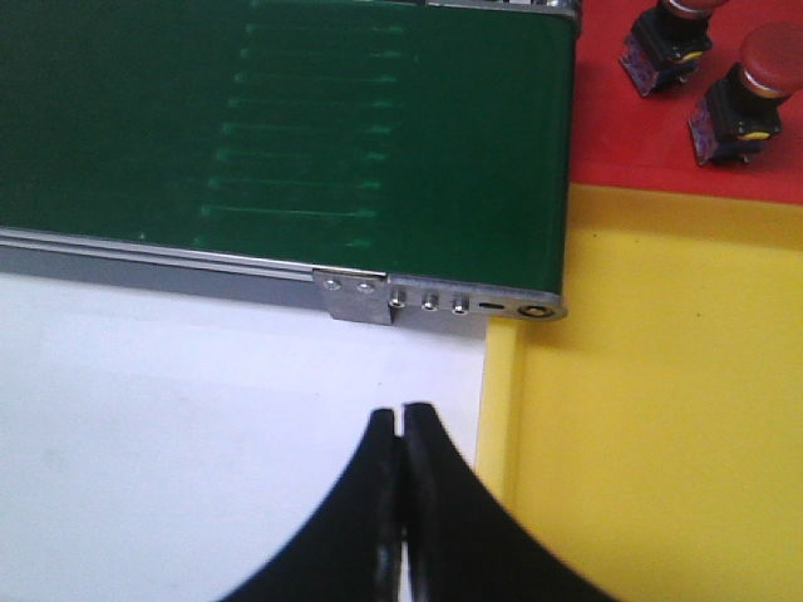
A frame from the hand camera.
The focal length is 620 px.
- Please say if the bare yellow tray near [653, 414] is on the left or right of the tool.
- right
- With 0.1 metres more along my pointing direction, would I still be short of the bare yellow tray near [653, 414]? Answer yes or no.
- yes
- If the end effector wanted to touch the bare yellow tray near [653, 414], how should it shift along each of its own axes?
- right 0.124 metres, then down 0.099 metres, then forward 0.173 metres
